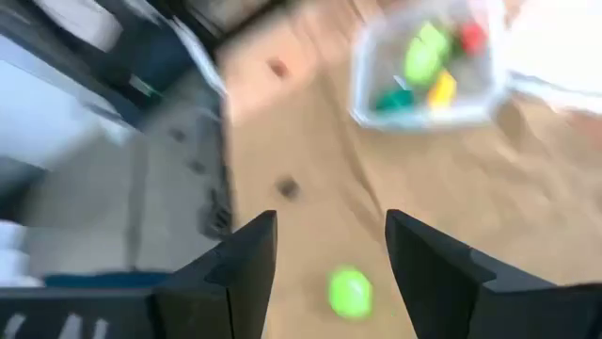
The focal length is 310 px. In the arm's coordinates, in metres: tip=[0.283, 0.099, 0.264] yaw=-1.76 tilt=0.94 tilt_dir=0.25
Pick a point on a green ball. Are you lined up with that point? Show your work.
Green ball: pixel (350, 288)
Going straight down, the gripper lands at: (448, 287)
Error right in the image ≈ -0.097 m
Error up in the image ≈ 0.002 m
Image right, in the arm's axes = (cos(yaw), sin(yaw)) = (cos(-1.76), sin(-1.76)) = (-0.188, -0.982)
Image up, in the arm's axes = (-sin(yaw), cos(yaw)) = (0.982, -0.188)
Move = error right × image right + error up × image up = -0.097 × (-0.188, -0.982) + 0.002 × (0.982, -0.188) = (0.020, 0.095) m
Target = tip + move = (0.283, 0.099) + (0.020, 0.095) = (0.303, 0.194) m
Distance to move = √(0.020² + 0.095²) = 0.097 m
Lined up (within 0.02 m)? 0.097 ≥ 0.02, so no
